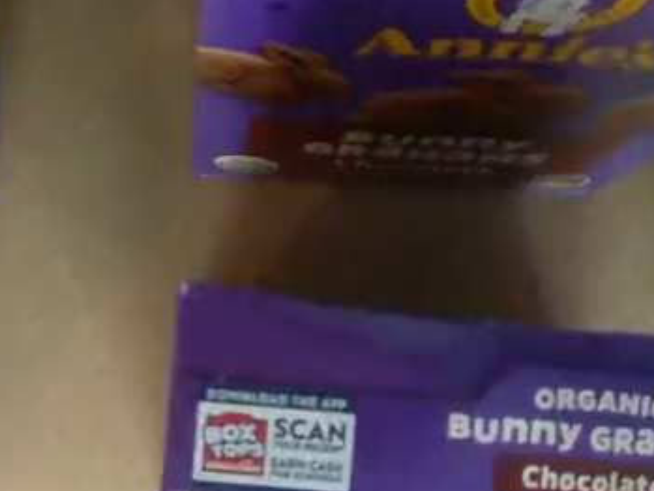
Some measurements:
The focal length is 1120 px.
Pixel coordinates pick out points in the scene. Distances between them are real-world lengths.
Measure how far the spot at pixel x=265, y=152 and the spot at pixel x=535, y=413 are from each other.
About 184 millimeters apart.
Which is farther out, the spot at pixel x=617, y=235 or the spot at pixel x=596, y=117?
The spot at pixel x=617, y=235 is the farther one.
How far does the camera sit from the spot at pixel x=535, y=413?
About 179 millimeters from the camera.
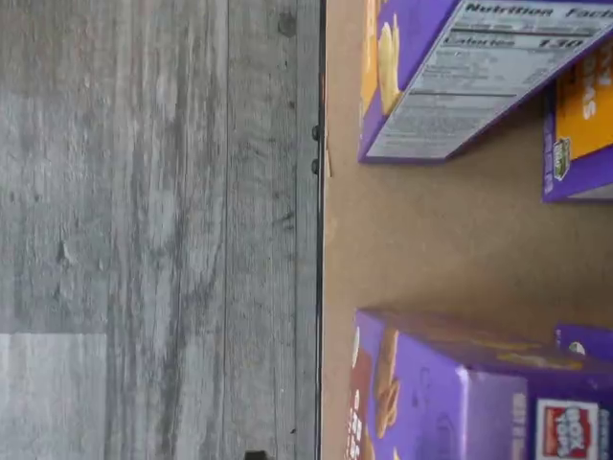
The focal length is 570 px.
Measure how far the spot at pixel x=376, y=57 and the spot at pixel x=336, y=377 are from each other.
About 169 millimeters apart.
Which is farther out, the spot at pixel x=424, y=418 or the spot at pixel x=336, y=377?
The spot at pixel x=336, y=377 is the farther one.
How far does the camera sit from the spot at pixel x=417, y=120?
About 231 millimeters from the camera.
